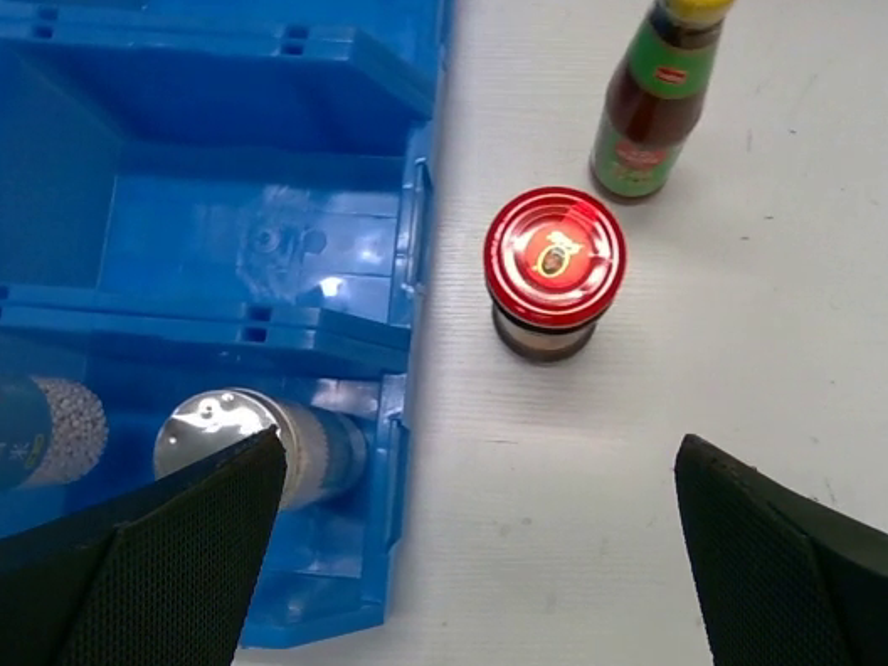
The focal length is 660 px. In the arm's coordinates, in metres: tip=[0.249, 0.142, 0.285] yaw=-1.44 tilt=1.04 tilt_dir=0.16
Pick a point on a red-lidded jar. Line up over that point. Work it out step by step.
Red-lidded jar: pixel (554, 258)
Going straight down, the gripper lands at: (510, 467)
Offset right in the image ≈ 0.022 m
Offset up in the image ≈ 0.092 m
Image right, in the arm's axes = (cos(yaw), sin(yaw)) = (cos(-1.44), sin(-1.44)) = (0.130, -0.991)
Image up, in the arm's axes = (-sin(yaw), cos(yaw)) = (0.991, 0.130)
Move = offset right · image right + offset up · image up = 0.022 · (0.130, -0.991) + 0.092 · (0.991, 0.130) = (0.094, -0.010) m
Goal = tip + move = (0.249, 0.142) + (0.094, -0.010) = (0.343, 0.132) m
Distance to move = √(0.094² + (-0.010)²) = 0.095 m
Lined up already (within 0.02 m)? 0.095 ≥ 0.02, so no
